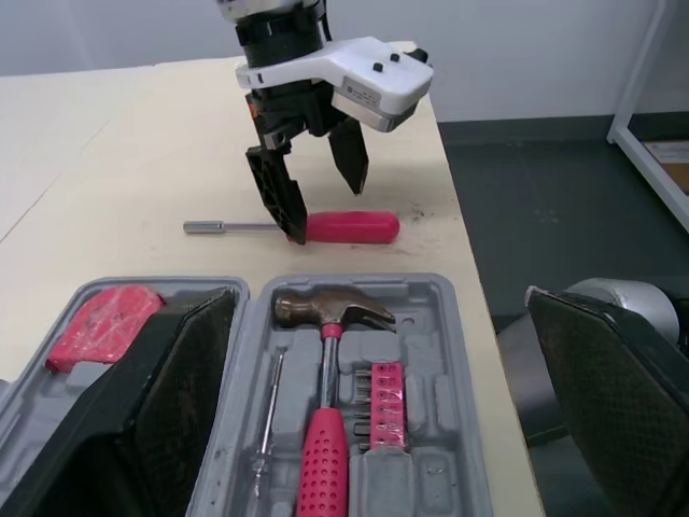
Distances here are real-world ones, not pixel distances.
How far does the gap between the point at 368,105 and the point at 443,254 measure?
0.427ft

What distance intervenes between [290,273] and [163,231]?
0.124 metres

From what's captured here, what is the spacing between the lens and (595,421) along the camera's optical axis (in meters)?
0.075

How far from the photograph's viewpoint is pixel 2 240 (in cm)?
35.9

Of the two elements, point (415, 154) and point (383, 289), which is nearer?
point (383, 289)

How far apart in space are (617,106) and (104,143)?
159.0 centimetres

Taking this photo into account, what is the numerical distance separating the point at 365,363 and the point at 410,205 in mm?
162

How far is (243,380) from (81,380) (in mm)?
97

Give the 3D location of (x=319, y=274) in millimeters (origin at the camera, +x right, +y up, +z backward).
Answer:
(-18, -9, -272)

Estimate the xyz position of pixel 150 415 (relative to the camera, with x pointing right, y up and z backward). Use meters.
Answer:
(-0.027, -0.022, -0.059)

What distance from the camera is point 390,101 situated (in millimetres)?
210

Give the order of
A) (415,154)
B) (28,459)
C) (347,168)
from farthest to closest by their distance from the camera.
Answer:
(415,154)
(347,168)
(28,459)

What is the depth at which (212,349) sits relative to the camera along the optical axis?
8.2 cm

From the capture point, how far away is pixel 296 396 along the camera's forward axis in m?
0.218

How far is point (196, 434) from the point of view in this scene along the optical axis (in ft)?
0.239

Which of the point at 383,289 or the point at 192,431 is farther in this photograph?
the point at 383,289

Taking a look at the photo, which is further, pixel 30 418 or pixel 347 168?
pixel 347 168

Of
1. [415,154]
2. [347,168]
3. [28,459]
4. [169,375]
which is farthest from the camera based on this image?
[415,154]

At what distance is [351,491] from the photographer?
0.186 m

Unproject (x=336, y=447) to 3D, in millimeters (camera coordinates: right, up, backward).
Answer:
(-5, -87, -196)

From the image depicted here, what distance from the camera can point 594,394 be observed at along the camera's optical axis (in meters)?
0.075

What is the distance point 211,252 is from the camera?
32.2 cm

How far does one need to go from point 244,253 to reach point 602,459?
0.909 feet
